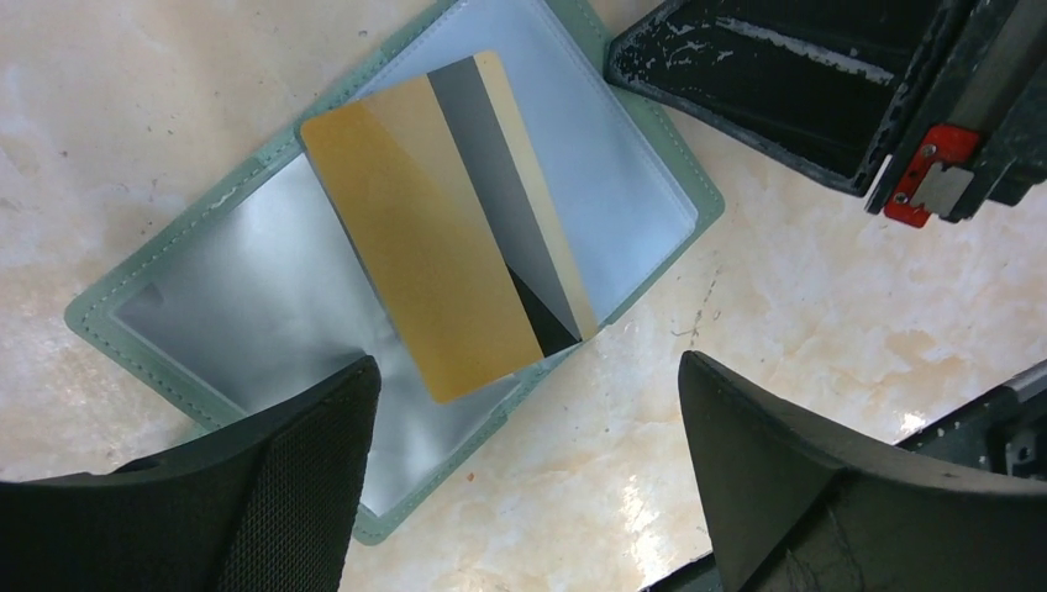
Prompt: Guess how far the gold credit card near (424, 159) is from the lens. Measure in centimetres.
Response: 14.1 centimetres

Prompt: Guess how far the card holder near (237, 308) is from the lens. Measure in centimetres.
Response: 14.3 centimetres

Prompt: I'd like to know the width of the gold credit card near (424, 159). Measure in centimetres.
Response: 5.5 centimetres

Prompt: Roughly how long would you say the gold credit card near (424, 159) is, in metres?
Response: 0.084 metres

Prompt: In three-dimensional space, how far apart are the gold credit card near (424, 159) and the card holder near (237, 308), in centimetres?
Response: 6.4 centimetres

